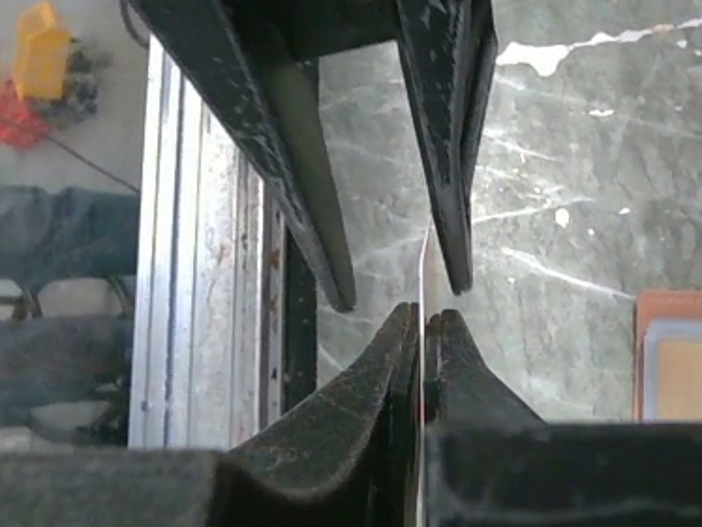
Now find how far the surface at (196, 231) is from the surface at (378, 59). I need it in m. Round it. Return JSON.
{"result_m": 0.15}

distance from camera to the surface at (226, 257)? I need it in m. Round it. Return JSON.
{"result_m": 0.43}

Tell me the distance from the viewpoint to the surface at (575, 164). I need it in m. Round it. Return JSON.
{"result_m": 0.33}

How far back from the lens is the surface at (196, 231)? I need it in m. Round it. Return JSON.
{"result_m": 0.44}

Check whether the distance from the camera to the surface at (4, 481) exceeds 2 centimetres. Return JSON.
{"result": true}

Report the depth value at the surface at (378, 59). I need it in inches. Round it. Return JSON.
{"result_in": 16}

